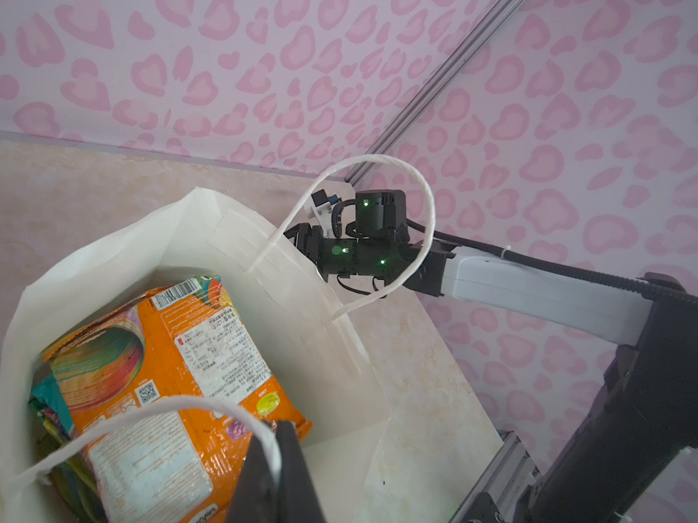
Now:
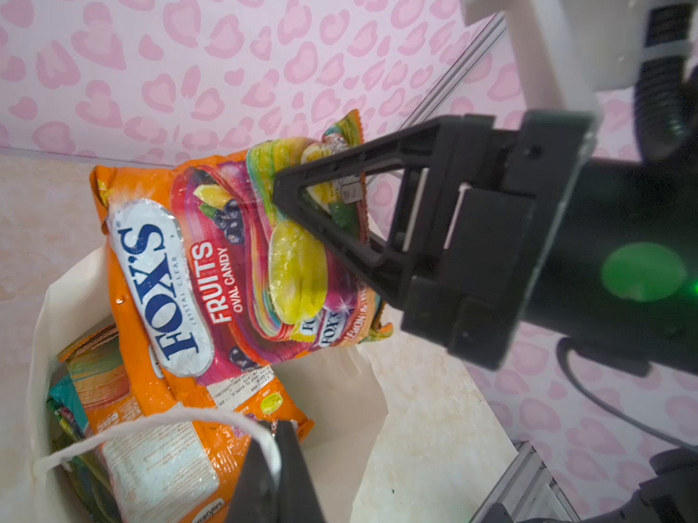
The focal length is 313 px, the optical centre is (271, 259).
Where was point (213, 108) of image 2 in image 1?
[206, 92]
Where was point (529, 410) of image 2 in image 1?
[515, 401]
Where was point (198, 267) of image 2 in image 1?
moved
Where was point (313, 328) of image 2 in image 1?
moved
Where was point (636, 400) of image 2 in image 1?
hidden
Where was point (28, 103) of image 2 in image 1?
[8, 81]
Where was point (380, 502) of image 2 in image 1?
[371, 494]
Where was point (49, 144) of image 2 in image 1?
[32, 126]
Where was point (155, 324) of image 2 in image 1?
moved
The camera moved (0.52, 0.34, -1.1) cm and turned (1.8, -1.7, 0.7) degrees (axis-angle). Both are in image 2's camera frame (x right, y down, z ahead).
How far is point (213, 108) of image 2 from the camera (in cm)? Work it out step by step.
In image 1: (206, 92)
Lens distortion: small, but non-square pixels can throw off triangulation
Estimated depth ≈ 58.8 cm
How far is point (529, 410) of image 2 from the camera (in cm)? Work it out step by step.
In image 1: (515, 401)
Lens distortion: small, but non-square pixels can throw off triangulation
Estimated depth ≈ 70.3 cm
